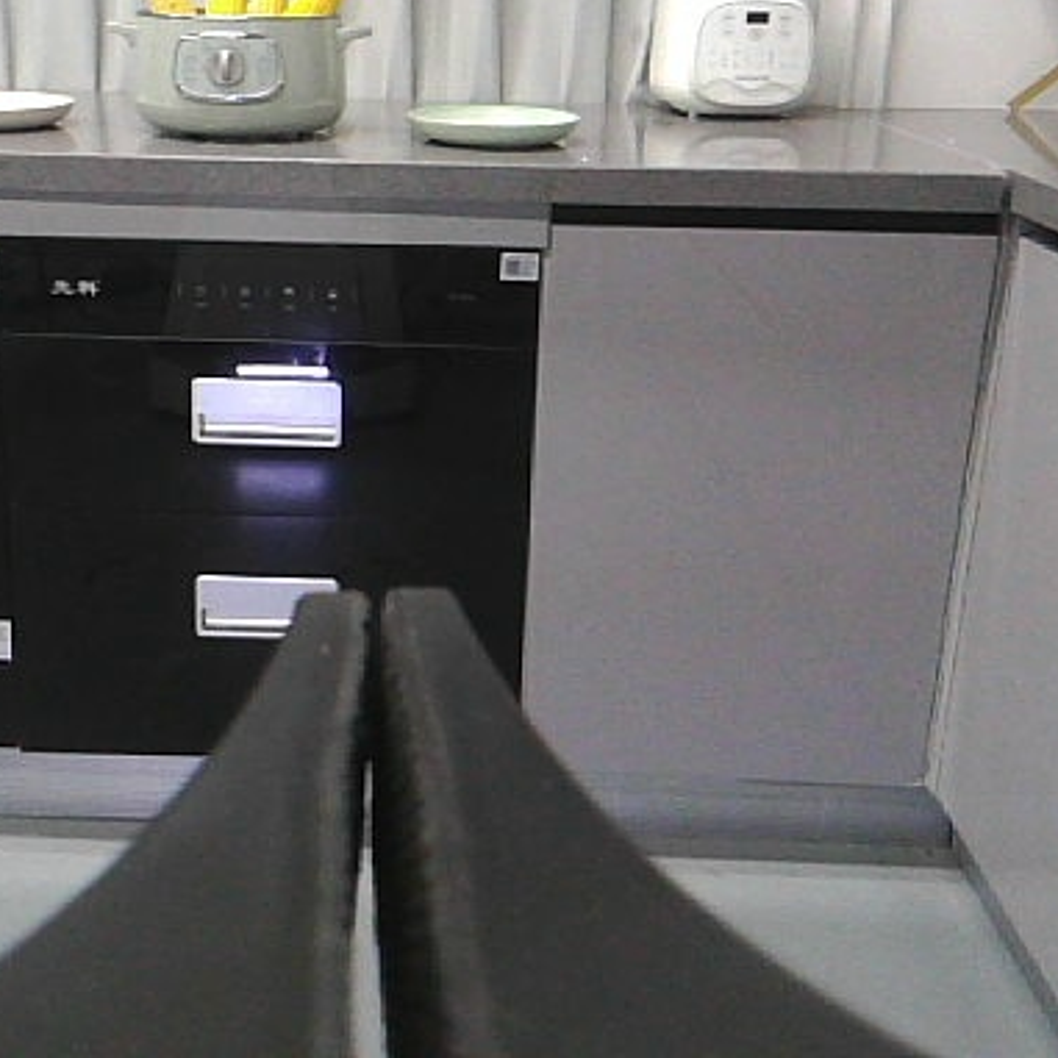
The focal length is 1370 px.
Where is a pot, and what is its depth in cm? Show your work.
Position in the image: (217, 73)
Opposite edges: (235, 137), (239, 18)
Apparent span = √((239 - 235)² + (137 - 18)²) = 119 px
True span ≈ 12.6 cm
Distance from the camera = focal length × true span / apparent span = 1370 × 12.6 / 119 = 145.1 cm
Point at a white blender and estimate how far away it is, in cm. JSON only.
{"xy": [734, 9], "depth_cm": 175.9}
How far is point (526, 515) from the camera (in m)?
1.532
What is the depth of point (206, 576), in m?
1.566
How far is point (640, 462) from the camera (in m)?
1.502
